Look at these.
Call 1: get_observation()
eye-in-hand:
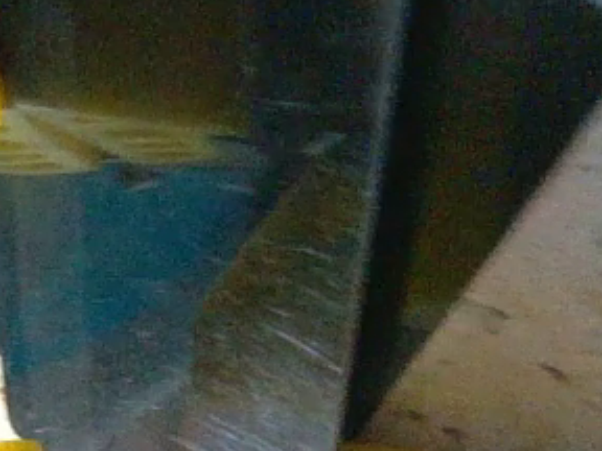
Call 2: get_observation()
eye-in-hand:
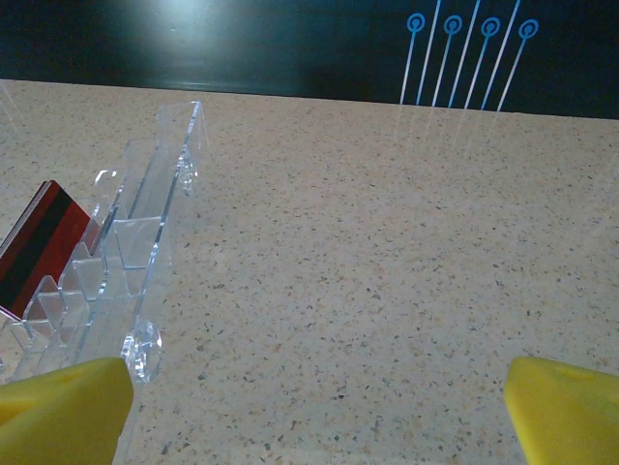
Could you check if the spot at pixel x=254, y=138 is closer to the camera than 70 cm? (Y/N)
Y
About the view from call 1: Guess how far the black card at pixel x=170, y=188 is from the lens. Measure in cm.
8.5 cm
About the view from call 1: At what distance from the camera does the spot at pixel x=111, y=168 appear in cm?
8.7 cm
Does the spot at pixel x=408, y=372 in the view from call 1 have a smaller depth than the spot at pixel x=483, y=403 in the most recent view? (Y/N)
Y
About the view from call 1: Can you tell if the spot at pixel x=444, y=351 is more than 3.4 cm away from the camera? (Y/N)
Y
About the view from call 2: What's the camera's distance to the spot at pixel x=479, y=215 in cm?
30.1 cm
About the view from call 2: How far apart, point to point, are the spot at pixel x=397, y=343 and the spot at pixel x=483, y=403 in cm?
5.2 cm
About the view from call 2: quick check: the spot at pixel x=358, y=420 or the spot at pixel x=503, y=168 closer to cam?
the spot at pixel x=358, y=420
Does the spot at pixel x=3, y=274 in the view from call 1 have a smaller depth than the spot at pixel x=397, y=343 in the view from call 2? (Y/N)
Y
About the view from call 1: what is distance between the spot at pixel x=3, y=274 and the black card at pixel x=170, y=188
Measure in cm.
3.7 cm
